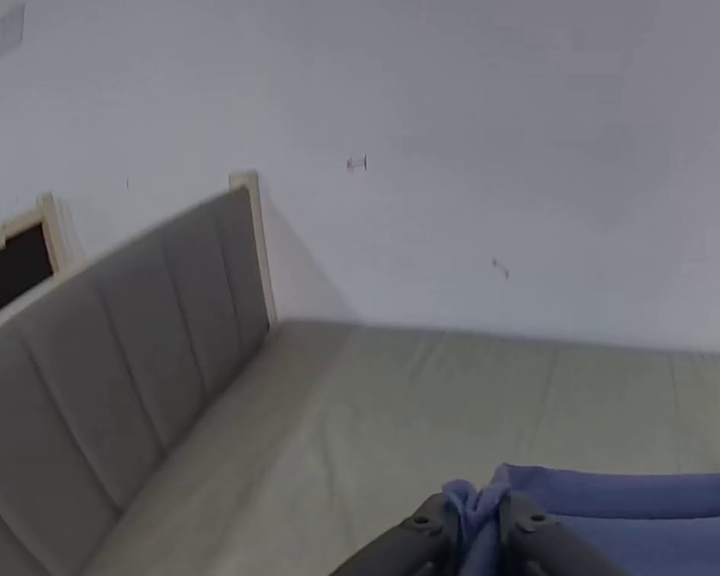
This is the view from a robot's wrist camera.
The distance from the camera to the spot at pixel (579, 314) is 917 mm.
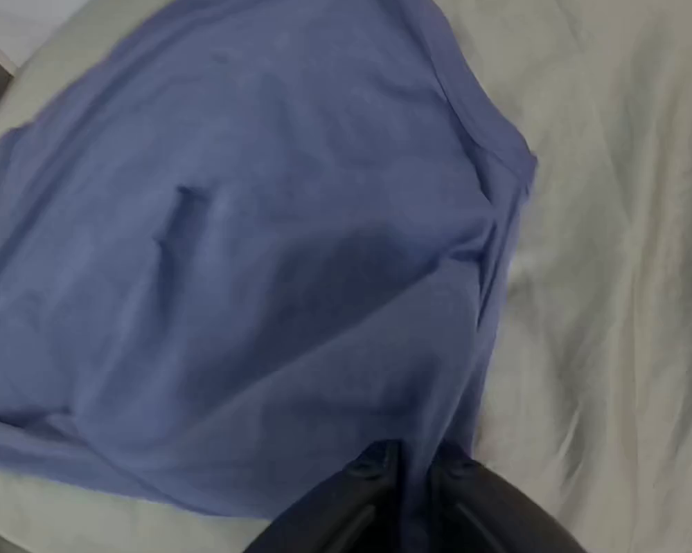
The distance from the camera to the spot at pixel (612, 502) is 110 mm.
